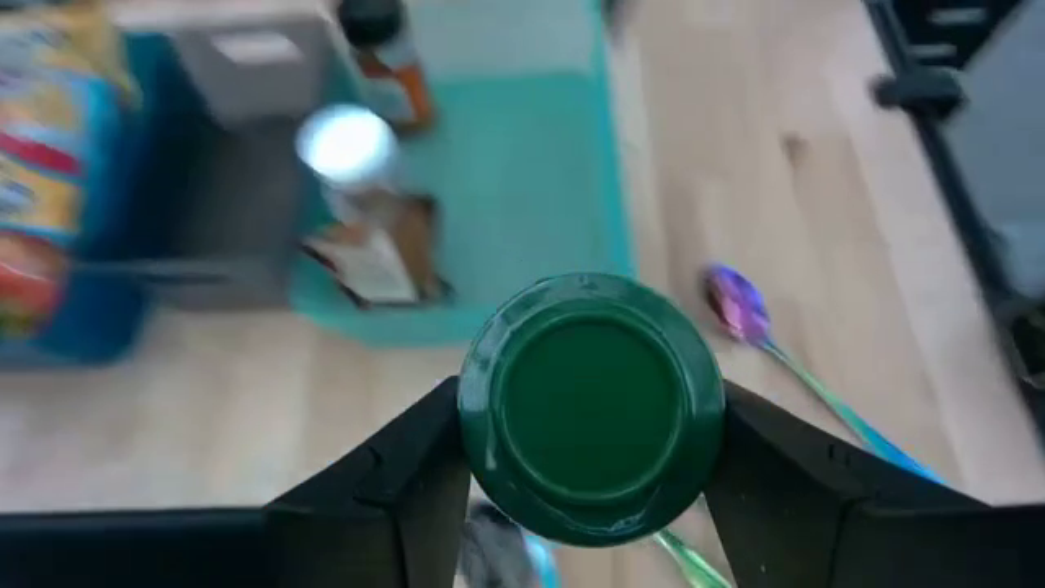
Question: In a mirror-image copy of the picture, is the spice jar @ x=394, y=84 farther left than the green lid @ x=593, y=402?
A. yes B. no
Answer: B

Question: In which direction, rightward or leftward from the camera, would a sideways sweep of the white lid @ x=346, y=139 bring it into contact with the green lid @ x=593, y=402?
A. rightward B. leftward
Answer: A

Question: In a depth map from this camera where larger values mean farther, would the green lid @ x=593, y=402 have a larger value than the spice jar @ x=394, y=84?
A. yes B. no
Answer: B

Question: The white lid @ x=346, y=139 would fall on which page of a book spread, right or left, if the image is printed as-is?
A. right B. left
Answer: B

